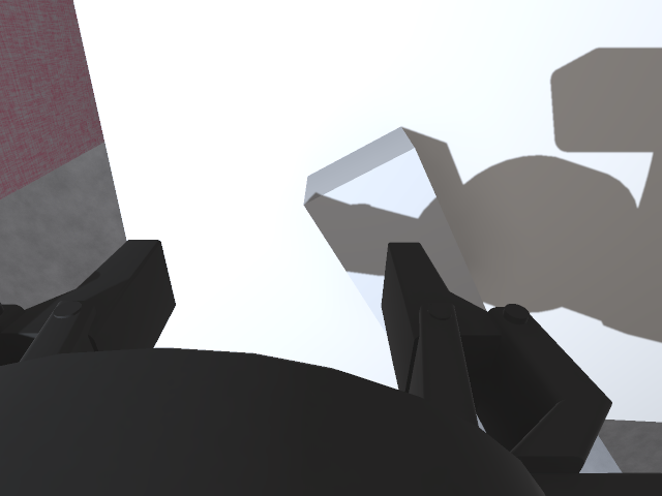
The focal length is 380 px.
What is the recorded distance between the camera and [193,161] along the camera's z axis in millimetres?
198

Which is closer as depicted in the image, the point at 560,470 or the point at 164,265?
the point at 560,470

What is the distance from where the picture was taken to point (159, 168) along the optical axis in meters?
0.20

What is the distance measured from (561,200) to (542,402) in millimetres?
180

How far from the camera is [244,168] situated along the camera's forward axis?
0.656 ft

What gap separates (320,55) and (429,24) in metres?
0.05

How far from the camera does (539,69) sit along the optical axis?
0.18 meters

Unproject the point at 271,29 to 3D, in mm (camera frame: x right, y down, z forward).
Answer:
(-26, -95, 167)

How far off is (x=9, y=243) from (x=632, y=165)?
4.369 feet

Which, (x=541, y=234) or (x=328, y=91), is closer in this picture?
(x=328, y=91)

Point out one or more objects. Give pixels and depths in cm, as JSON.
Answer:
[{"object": "block", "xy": [383, 212], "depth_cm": 17.3}]

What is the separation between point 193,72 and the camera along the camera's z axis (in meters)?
0.18

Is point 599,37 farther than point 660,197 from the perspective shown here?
No

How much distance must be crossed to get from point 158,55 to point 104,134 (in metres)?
0.05

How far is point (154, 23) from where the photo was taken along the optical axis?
16.6cm

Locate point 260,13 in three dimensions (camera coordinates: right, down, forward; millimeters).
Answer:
(-30, -100, 165)

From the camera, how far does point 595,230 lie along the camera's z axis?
0.22m

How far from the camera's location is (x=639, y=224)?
21.7 cm
